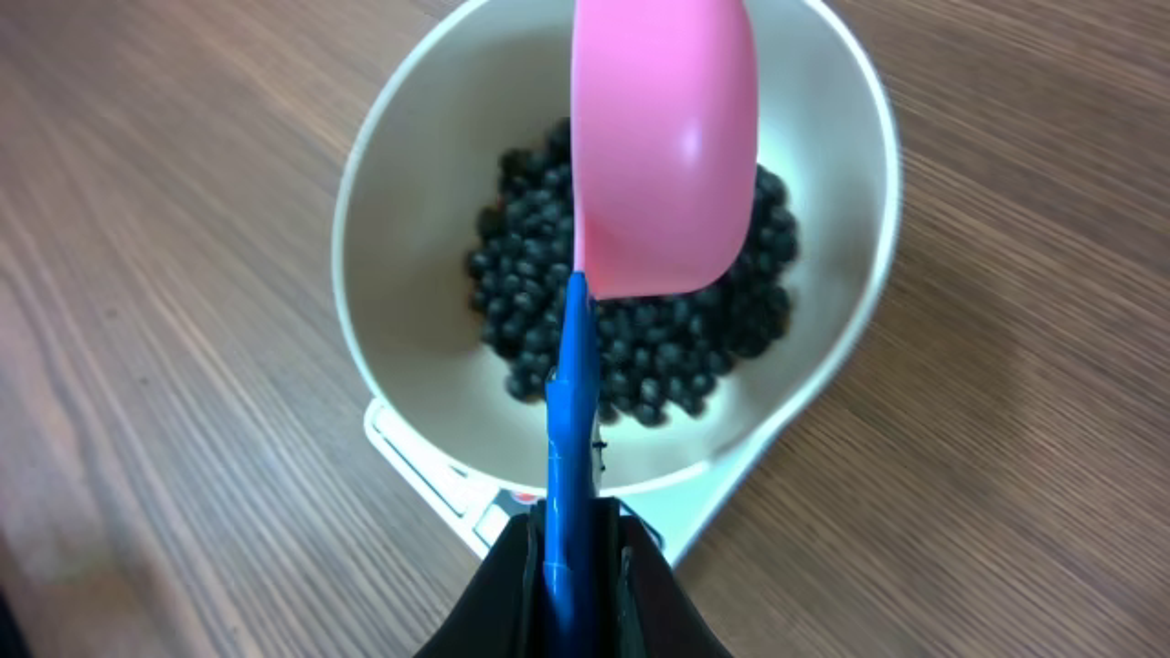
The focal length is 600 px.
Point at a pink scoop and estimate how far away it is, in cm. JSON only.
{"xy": [664, 117], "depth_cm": 10.4}
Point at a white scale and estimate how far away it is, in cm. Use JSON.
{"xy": [677, 510], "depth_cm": 22.0}
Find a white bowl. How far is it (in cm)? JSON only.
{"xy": [472, 99], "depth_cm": 21.9}
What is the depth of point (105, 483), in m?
0.36
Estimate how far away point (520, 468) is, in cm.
17.2
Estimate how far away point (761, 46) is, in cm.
18.0
